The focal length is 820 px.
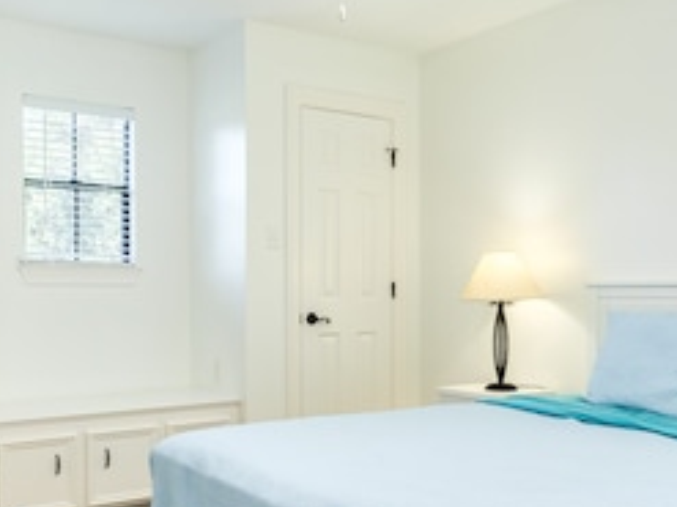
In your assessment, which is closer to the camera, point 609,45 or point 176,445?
point 176,445

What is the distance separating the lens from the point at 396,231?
190 inches

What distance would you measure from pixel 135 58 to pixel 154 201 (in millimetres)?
805

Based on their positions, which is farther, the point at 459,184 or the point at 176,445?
the point at 459,184

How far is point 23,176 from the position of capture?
14.3 feet

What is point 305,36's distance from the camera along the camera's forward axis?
14.8 feet

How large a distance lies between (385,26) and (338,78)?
0.39 m

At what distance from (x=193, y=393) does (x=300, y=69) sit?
6.03 ft

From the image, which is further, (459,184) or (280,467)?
(459,184)

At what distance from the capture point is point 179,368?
15.6 ft

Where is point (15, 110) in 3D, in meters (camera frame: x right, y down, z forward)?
(-1.68, -0.73, 4.33)

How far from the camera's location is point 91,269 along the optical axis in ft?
14.8

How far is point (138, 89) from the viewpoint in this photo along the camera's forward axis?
15.5 feet

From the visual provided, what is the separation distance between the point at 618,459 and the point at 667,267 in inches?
59.5

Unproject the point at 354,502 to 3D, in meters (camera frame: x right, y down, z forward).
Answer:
(0.04, 0.56, 1.82)

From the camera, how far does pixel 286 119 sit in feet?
14.5

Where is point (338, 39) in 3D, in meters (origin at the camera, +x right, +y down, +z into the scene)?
(0.00, -1.18, 4.63)

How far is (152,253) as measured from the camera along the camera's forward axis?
4715 millimetres

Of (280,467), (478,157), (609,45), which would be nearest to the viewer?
(280,467)

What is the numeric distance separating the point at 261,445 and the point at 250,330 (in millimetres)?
1854

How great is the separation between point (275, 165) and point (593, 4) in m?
1.74

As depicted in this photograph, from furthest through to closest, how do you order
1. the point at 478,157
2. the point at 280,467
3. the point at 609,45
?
1. the point at 478,157
2. the point at 609,45
3. the point at 280,467

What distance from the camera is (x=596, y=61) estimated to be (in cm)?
389
